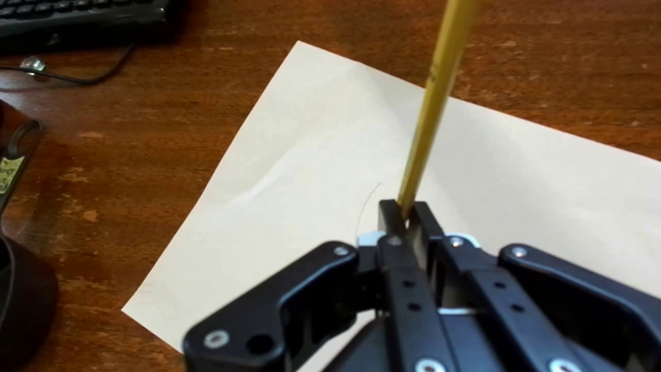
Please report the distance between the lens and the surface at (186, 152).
27.4 centimeters
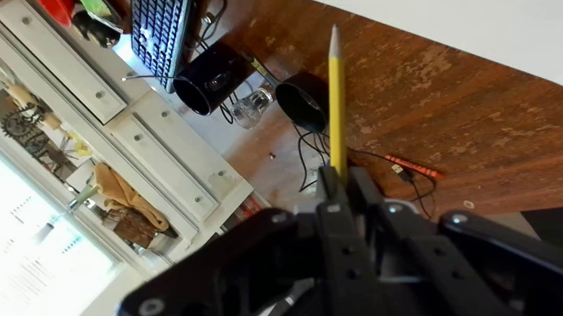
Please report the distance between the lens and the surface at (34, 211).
202.1 centimeters
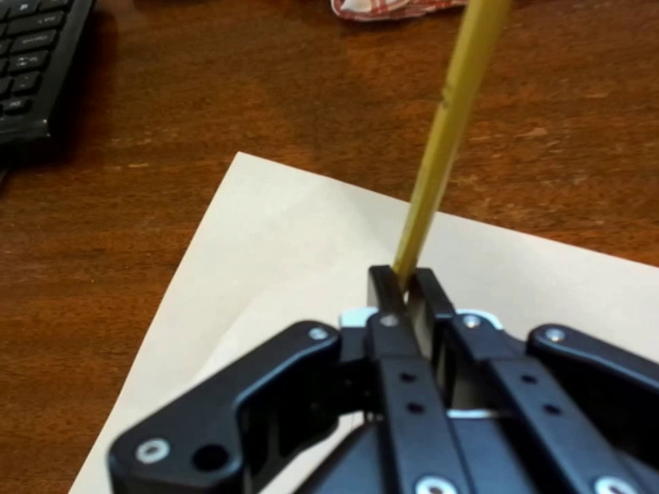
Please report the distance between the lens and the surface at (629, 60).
25.7 centimeters
